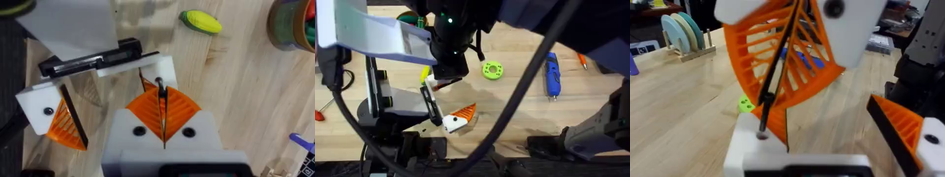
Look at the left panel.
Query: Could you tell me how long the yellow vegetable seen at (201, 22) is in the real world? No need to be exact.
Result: ~92 mm.
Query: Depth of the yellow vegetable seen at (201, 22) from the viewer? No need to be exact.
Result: ~352 mm.
